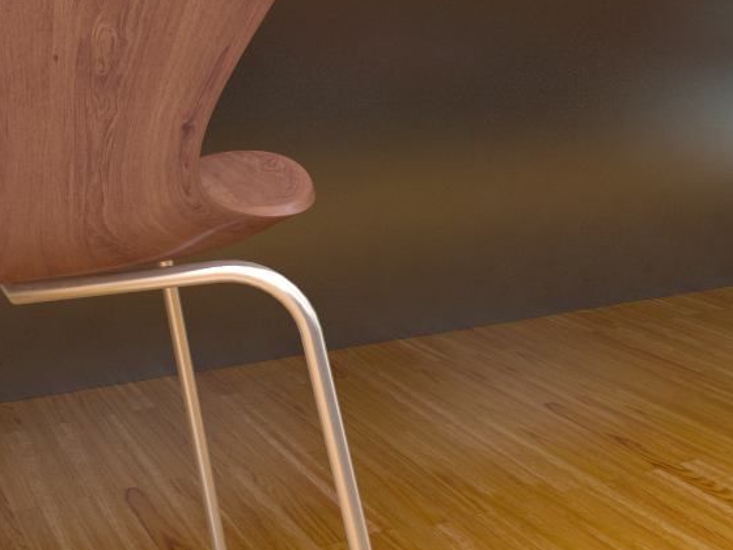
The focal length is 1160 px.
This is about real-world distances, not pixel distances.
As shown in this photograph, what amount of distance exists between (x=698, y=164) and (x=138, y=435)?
108cm

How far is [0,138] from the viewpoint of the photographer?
0.54 meters

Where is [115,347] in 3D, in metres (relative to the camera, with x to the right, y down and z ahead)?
(-0.33, 0.10, 1.59)

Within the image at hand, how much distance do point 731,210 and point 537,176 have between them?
0.42 meters

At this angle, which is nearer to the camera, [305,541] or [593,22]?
[305,541]

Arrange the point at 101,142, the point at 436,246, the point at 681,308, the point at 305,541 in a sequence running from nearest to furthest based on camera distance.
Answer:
1. the point at 101,142
2. the point at 305,541
3. the point at 436,246
4. the point at 681,308

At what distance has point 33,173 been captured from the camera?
0.56 metres

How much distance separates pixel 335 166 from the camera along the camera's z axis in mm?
1672

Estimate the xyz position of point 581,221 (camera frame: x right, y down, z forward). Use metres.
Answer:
(0.35, -0.09, 1.88)

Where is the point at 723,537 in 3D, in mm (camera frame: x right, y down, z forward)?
(340, 249, 1108)

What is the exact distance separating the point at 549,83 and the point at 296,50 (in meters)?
0.43

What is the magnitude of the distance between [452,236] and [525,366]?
0.25 metres

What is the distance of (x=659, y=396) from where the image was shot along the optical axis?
1498 millimetres

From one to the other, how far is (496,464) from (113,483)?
0.41 metres

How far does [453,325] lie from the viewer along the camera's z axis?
1812 mm

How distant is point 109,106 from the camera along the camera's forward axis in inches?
22.1

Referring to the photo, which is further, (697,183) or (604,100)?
(697,183)

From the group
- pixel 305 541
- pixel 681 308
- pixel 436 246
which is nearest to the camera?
pixel 305 541

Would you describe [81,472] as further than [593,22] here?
No

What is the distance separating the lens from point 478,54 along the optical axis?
1.74 meters

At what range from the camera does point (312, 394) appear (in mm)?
1538

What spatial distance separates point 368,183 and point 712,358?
556 mm

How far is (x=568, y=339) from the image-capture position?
69.0 inches
